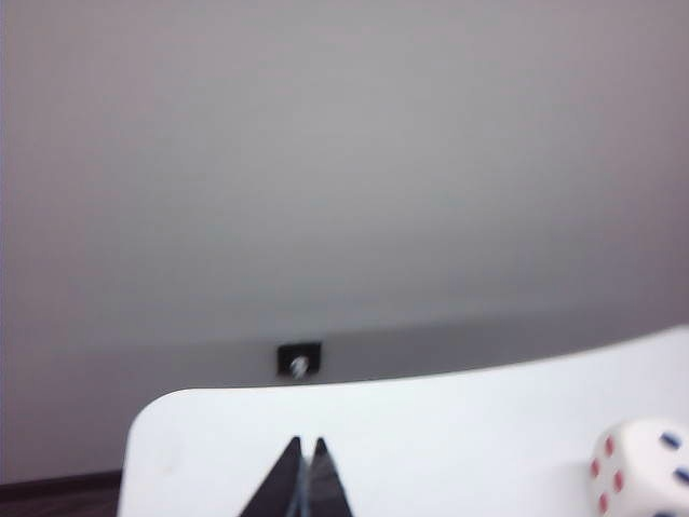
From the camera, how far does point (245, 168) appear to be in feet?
2.434

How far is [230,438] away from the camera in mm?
472

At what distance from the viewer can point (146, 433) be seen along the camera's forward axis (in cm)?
47.0

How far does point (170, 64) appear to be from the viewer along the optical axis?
644mm

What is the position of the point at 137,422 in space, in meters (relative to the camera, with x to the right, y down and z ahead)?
(-0.199, 0.158, 0.477)

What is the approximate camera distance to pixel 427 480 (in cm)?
44.8

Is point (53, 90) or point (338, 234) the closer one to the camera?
point (53, 90)

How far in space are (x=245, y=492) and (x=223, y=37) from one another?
536 millimetres

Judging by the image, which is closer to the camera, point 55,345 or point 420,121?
point 420,121

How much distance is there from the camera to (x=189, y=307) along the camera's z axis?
0.864 meters

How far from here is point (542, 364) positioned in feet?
1.890

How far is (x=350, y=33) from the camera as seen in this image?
2.185ft

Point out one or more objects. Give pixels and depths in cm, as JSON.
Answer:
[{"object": "die", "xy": [647, 470], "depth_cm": 36.4}]

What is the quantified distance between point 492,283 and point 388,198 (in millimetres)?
313

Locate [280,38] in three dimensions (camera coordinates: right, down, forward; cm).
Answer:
(-8.5, -29.1, 65.2)

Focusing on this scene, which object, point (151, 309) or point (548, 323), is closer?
point (151, 309)

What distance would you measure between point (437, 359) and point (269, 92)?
677 millimetres

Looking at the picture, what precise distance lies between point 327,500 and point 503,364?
1.142 m
